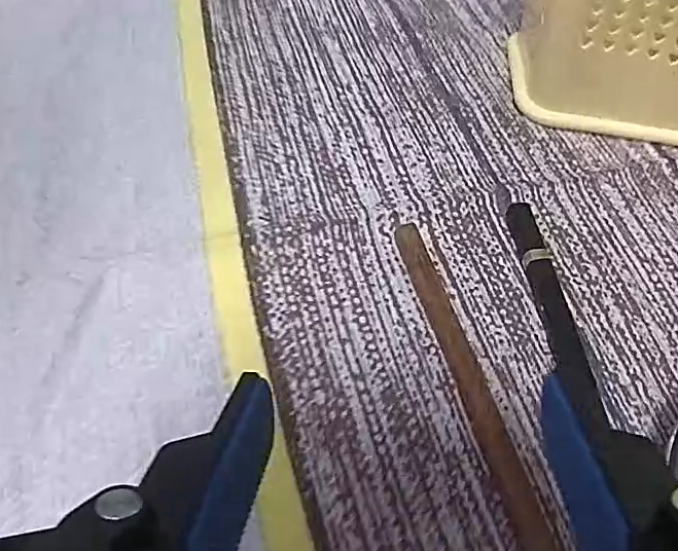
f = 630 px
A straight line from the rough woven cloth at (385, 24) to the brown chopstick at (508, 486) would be 196 millimeters long.
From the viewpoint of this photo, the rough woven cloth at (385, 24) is 255 millimeters away.
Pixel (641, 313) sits 173 millimeters from the camera.
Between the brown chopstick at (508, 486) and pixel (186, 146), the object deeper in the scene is pixel (186, 146).
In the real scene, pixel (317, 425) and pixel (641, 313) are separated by 100 millimeters, point to point.
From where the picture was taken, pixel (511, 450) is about 147 millimeters away.
